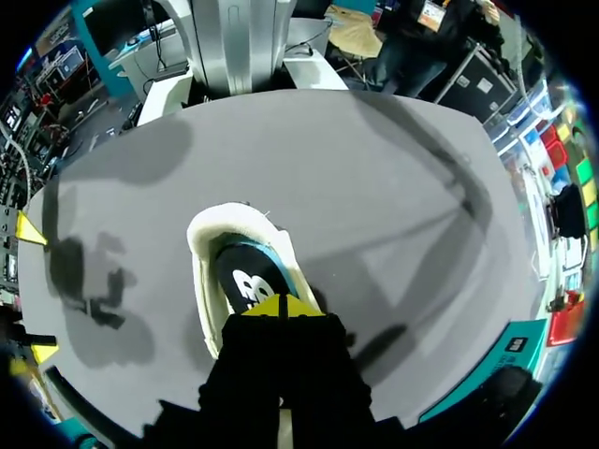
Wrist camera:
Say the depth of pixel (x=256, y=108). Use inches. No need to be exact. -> about 11 in
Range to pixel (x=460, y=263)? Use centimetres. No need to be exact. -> about 24 cm
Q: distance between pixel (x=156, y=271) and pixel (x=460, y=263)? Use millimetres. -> about 445 mm
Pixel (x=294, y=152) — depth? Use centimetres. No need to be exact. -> about 25 cm
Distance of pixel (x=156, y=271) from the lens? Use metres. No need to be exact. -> about 0.19 m
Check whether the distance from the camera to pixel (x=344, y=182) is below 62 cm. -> yes
